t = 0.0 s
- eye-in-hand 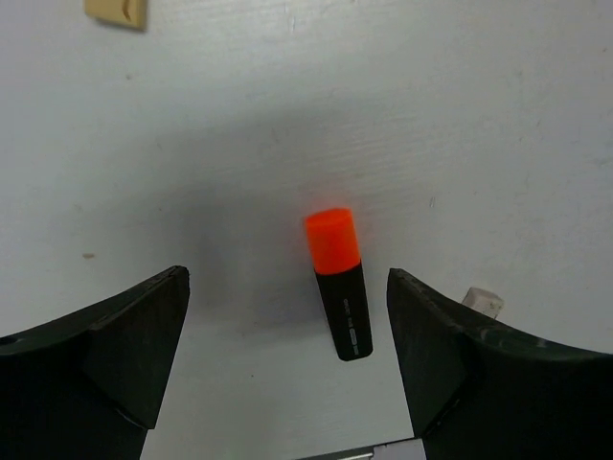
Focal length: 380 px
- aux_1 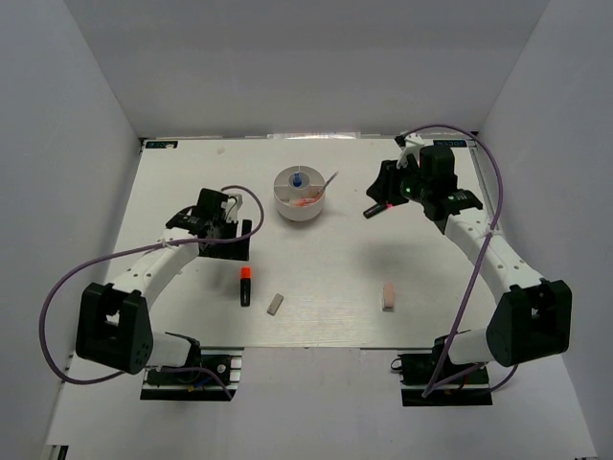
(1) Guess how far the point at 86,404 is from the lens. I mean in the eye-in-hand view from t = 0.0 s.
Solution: 3.1 inches
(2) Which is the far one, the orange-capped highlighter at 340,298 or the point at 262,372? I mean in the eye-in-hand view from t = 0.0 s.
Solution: the point at 262,372
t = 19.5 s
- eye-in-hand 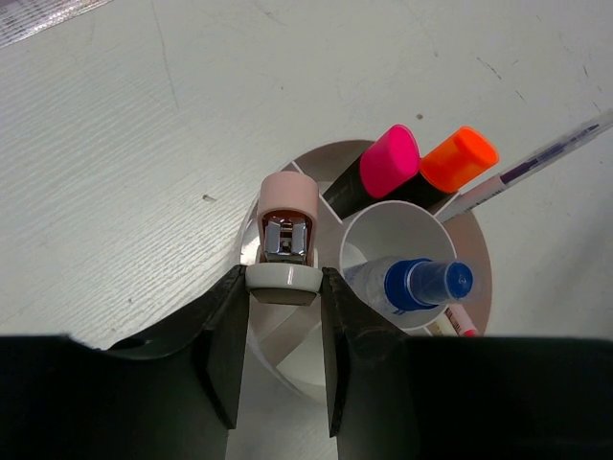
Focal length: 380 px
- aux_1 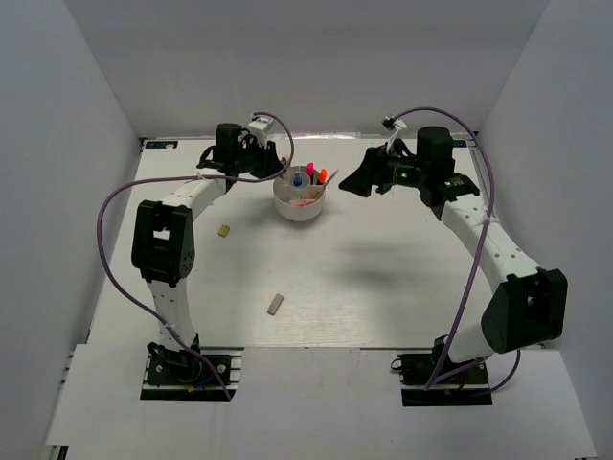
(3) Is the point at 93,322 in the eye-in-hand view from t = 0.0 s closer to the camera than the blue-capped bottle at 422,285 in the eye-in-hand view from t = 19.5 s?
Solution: yep
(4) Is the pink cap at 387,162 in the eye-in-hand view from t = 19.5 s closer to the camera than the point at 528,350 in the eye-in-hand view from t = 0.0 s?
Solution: nope
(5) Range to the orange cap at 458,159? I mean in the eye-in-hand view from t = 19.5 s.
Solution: 6.6 inches
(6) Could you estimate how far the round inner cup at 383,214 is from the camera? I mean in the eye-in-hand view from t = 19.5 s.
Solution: 7.2 inches
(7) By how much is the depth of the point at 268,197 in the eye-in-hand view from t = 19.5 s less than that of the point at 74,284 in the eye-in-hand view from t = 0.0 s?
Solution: 3.5 inches
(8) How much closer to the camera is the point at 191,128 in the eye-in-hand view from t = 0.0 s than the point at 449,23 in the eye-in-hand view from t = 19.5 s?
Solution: 7.4 inches
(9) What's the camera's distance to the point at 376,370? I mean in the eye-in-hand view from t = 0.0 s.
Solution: 10.6 inches
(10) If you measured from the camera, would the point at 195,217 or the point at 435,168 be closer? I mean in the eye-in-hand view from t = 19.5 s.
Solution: the point at 435,168
